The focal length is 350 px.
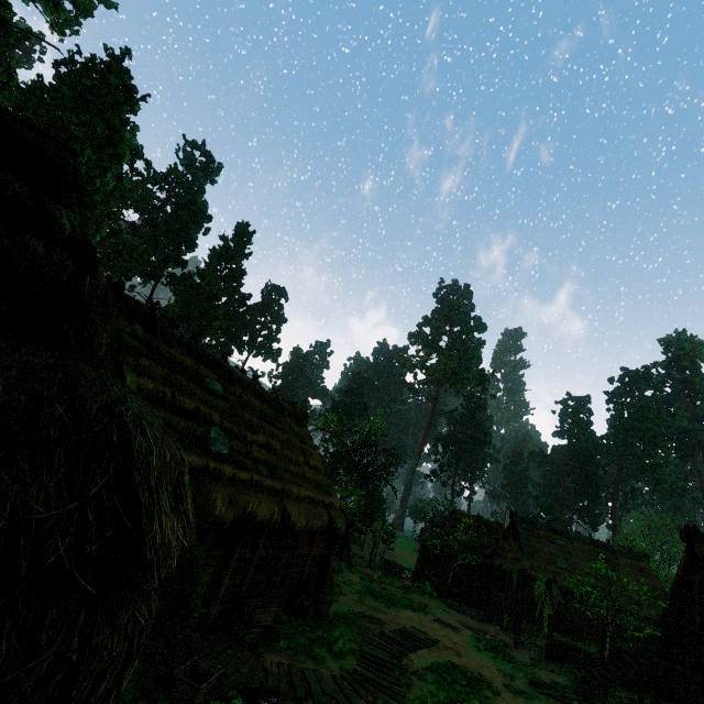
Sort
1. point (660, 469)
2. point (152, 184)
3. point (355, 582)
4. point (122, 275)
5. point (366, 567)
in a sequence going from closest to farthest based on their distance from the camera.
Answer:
point (355, 582)
point (366, 567)
point (122, 275)
point (152, 184)
point (660, 469)

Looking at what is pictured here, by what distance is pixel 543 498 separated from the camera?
236ft

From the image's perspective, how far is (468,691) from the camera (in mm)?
11469

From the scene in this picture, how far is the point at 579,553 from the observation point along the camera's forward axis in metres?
32.0

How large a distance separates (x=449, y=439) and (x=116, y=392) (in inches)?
2644

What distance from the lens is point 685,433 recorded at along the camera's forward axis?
67.4 m

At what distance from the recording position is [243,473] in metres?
10.5

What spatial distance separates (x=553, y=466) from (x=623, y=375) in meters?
23.2

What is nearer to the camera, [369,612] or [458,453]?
[369,612]

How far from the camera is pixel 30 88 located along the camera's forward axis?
2727cm

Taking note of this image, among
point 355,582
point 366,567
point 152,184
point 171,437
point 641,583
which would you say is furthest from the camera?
point 152,184

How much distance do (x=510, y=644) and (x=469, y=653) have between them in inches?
237

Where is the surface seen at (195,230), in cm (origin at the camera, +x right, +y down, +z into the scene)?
(-2389, -1853, 5366)

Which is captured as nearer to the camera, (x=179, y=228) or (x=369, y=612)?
(x=369, y=612)

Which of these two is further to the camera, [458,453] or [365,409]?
[458,453]

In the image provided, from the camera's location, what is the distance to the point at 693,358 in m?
73.1

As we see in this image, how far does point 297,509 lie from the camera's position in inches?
499

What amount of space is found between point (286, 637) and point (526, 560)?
1000 inches

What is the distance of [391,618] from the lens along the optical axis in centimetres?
1658

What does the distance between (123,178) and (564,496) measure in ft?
297

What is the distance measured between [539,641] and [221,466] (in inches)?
963

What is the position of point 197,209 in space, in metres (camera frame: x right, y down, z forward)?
(-22.64, -20.87, 51.56)

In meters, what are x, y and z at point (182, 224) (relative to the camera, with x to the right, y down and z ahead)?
(-22.50, -16.82, 46.59)
